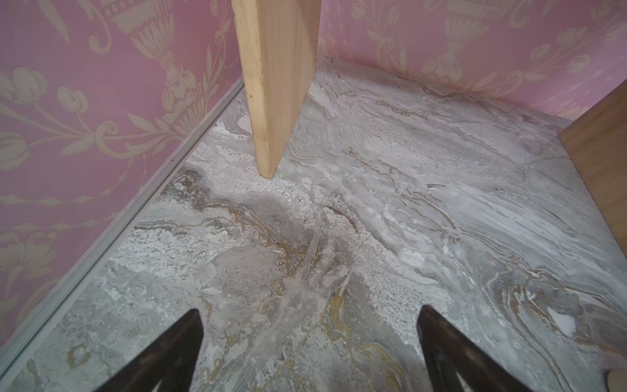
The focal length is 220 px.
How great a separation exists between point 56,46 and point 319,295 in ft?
0.865

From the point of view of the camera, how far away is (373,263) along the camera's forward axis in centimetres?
19.8

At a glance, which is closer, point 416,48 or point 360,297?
point 360,297

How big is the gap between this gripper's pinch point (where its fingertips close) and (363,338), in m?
0.097

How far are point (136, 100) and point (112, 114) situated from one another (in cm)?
2.7

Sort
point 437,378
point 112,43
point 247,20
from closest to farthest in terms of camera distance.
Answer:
1. point 437,378
2. point 247,20
3. point 112,43

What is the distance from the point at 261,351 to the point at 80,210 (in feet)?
0.663

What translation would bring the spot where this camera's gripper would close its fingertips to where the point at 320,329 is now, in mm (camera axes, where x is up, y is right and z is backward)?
(-47, 7, -71)

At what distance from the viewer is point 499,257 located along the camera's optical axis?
0.694 feet

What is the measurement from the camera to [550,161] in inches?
11.46

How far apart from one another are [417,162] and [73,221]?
0.356 m

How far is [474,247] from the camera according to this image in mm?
215

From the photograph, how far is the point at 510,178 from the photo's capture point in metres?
0.269

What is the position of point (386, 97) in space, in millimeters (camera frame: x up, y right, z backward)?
(137, 115, -337)

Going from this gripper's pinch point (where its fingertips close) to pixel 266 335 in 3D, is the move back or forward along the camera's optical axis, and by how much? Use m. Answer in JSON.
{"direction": "forward", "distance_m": 0.066}

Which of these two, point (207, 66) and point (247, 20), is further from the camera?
point (207, 66)

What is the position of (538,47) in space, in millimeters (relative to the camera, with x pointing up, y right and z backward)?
(192, 321, -310)

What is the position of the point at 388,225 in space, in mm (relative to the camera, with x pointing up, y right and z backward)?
(-31, 77, -219)

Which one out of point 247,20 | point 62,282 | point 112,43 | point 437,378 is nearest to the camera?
point 437,378

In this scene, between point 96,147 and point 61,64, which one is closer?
point 61,64

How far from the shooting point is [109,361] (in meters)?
0.146

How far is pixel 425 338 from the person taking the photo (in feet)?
0.293

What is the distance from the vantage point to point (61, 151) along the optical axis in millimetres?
180

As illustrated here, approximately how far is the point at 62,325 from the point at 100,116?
0.160 metres

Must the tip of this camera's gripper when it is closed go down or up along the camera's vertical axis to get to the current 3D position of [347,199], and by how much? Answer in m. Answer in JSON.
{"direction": "up", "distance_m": 0.044}

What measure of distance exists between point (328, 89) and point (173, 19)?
0.663ft

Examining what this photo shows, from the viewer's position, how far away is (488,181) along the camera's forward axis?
0.262 m
